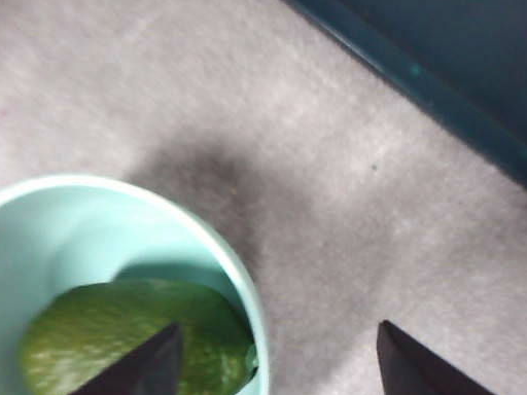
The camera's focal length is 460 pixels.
A person stands in front of the camera, facing it. Which of their hands, left or right, is nearer to the fruit at (97, 322)? Format: JSON
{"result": "right"}

When adding a border on one side to centre the bowl at (50, 235), which side gets the border, right or left? Format: JSON
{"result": "left"}

